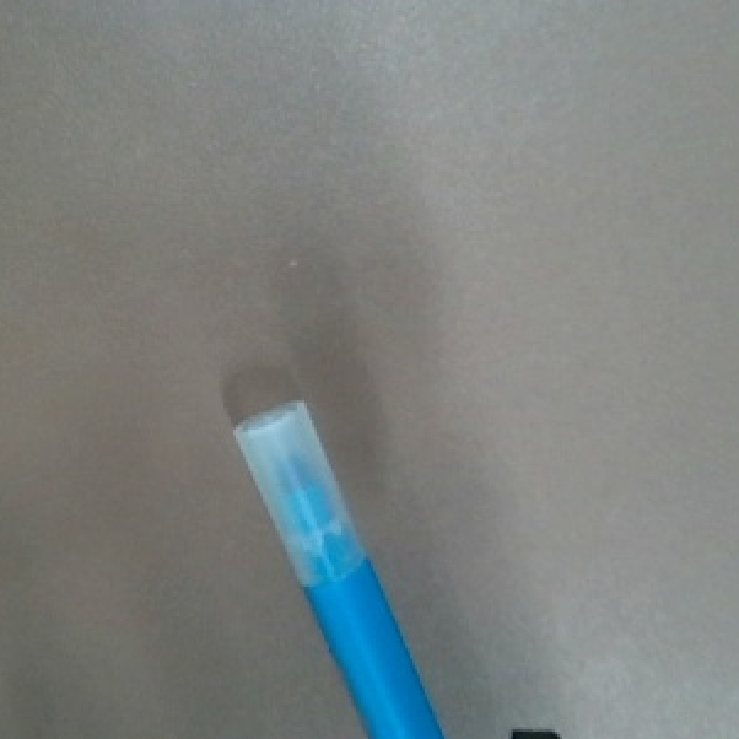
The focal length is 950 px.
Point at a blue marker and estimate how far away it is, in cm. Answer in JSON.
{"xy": [376, 683], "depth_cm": 20.0}
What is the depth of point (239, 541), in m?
0.205
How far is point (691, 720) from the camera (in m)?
0.212
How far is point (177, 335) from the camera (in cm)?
19.4
